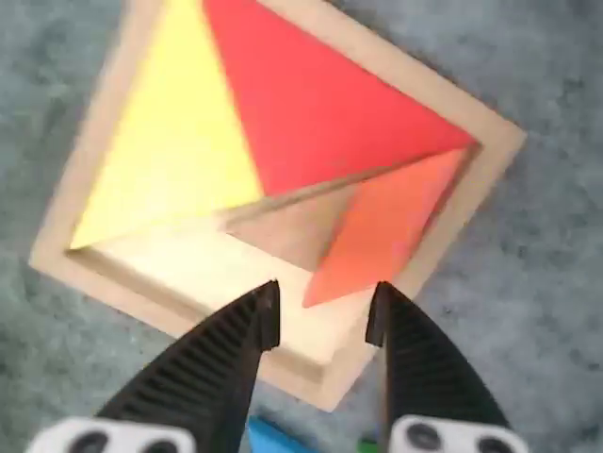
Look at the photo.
<question>Is the yellow triangle at (179, 142) in excess of 2.4 inches from the lens?</question>
<answer>yes</answer>
<question>The spot at pixel (135, 77) is how far from the camera? (Unit: inches) Answer in a sentence.</question>
<answer>The spot at pixel (135, 77) is at a depth of 5.3 inches.</answer>
<question>Let me know the depth of the red triangle at (320, 103). (Unit: inches) Answer in a sentence.</question>
<answer>The camera sees the red triangle at (320, 103) at a depth of 5.3 inches.</answer>
